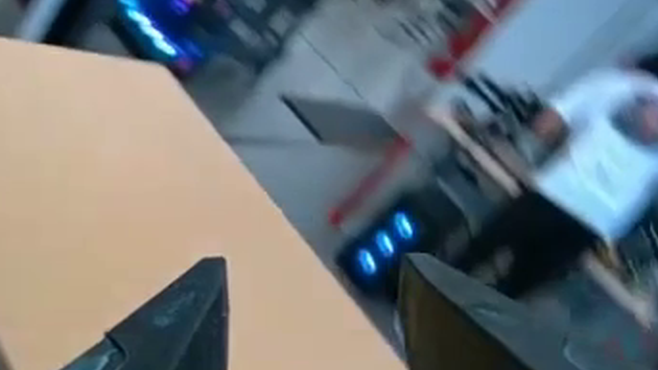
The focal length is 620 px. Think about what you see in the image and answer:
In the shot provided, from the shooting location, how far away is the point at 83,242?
0.866 meters

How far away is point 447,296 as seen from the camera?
9.0 centimetres

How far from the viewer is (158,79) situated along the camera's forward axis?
56.31 inches

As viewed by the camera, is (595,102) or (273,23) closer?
(595,102)

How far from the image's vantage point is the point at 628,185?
8.174ft

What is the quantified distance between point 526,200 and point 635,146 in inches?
17.52

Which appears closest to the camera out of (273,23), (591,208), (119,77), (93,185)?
(93,185)

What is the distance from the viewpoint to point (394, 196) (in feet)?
9.663

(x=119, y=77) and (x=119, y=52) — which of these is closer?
(x=119, y=77)

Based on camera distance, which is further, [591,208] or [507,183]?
[507,183]

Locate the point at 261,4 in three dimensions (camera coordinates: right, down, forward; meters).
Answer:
(-0.391, -1.031, 3.548)

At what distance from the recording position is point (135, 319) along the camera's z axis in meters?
0.075

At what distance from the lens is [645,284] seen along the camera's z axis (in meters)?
2.881

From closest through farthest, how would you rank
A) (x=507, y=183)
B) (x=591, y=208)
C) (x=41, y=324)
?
(x=41, y=324) → (x=591, y=208) → (x=507, y=183)

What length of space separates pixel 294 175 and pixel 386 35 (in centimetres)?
227.2

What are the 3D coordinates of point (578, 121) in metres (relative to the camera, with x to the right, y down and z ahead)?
(0.970, -0.250, 2.592)

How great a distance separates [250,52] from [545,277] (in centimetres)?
214.5

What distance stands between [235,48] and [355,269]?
62.04 inches

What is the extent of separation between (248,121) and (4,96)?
265.8 centimetres

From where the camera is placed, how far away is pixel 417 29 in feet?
17.122

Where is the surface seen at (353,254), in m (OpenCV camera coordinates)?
(0.104, 0.317, 2.912)

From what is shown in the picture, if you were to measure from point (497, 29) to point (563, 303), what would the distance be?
2517 mm

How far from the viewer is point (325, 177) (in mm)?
3741
